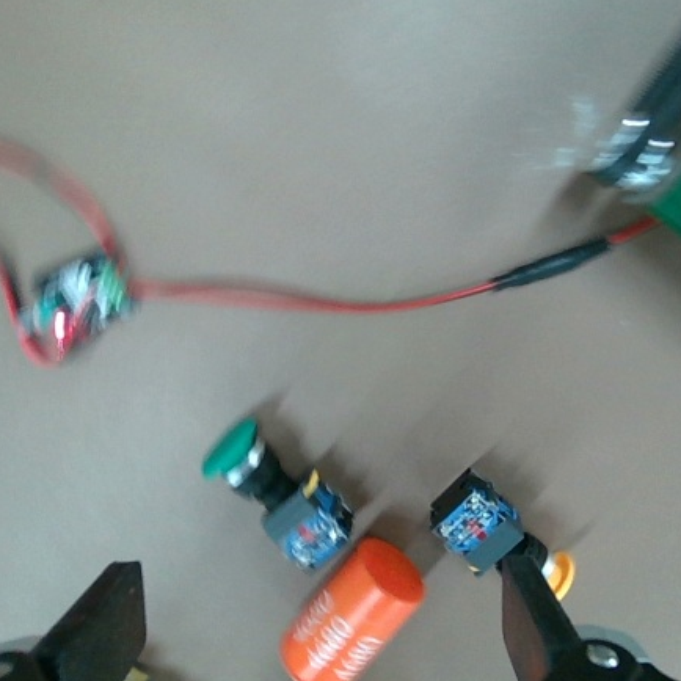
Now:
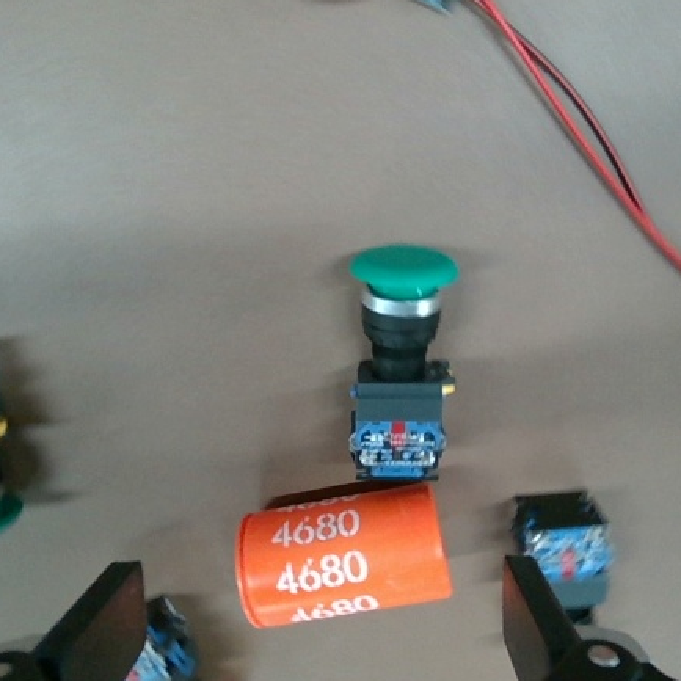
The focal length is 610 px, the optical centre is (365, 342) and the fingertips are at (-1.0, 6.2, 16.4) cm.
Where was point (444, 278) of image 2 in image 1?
[245, 440]
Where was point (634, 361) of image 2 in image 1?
[414, 375]
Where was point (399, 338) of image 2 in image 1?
[259, 484]
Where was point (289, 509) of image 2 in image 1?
[299, 613]
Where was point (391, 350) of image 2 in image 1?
[263, 493]
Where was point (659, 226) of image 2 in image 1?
[349, 300]
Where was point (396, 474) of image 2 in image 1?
[325, 556]
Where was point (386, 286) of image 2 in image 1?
[223, 468]
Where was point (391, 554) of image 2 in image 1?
[356, 606]
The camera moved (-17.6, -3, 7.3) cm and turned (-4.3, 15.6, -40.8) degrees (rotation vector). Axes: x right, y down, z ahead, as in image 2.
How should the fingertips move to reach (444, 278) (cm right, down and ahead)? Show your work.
Same point in image 1: (245, 440)
Lens distortion: small
With the camera's turn undone = (245, 440) rotated by (4.3, -15.6, 40.8) degrees = (49, 232)
Disparity in x = 49 − 444 = -395 px
Pixels from centre = 49 − 365 = -316 px
Depth = (focal length × move right − pixels from centre × move ahead) / disparity = (610 × (-17.6) − (-316) × 7.3) / (-395) = (-10736 − (-2306.8)) / (-395) = -8429.2 / (-395) = 21.3 cm
Right of the camera = (x − centre x) × depth / focal length = (444 − 365) × 21.3 / 610 = 2.8 cm
Down from the camera = (y − centre y) × depth / focal length = (278 − 342) × 21.3 / 610 = -2.2 cm
Offset = (right, down, depth) − fingertips = (2.8, -2.2, 21.3) − (-1.0, 6.2, 16.4) = (3.8, -8.4, 4.9) cm
Between the fingers? no
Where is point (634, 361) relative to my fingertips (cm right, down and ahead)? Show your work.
Same point in image 1: (414, 375)
Lens distortion: small
With the camera's turn undone = (414, 375) rotated by (4.3, -15.6, 40.8) degrees = (242, 300)
Disparity in x = 242 − 634 = -392 px
Pixels from centre = 242 − 365 = -123 px
Depth = (focal length × move right − pixels from centre × move ahead) / disparity = (610 × (-17.6) − (-123) × 7.3) / (-392) = (-10736 − (-897.9)) / (-392) = -9838.1 / (-392) = 25.1 cm
Right of the camera = (x − centre x) × depth / focal length = (634 − 365) × 25.1 / 610 = 11.1 cm
Down from the camera = (y − centre y) × depth / focal length = (361 − 342) × 25.1 / 610 = 0.8 cm
Offset = (right, down, depth) − fingertips = (11.1, 0.8, 25.1) − (-1.0, 6.2, 16.4) = (12.1, -5.4, 8.7) cm
Between the fingers? no
